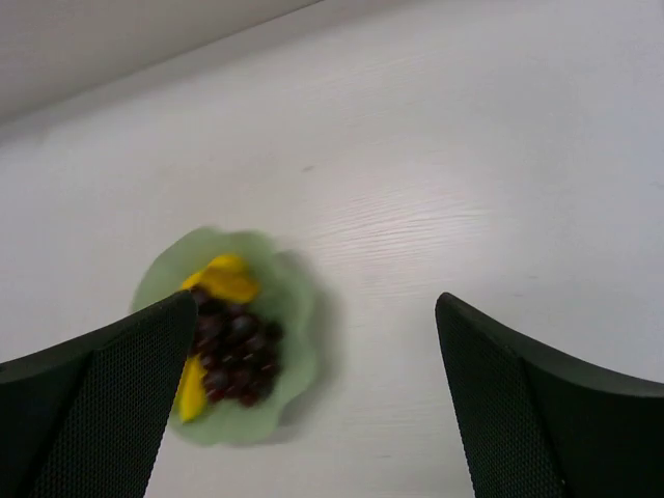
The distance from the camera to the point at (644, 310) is 35.6 centimeters.
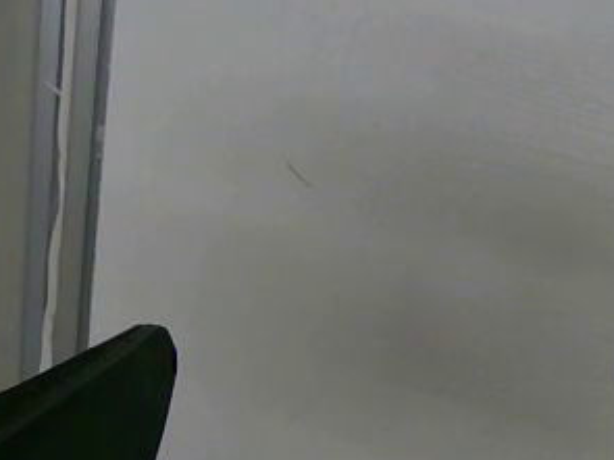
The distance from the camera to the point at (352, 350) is 35.1 centimeters.
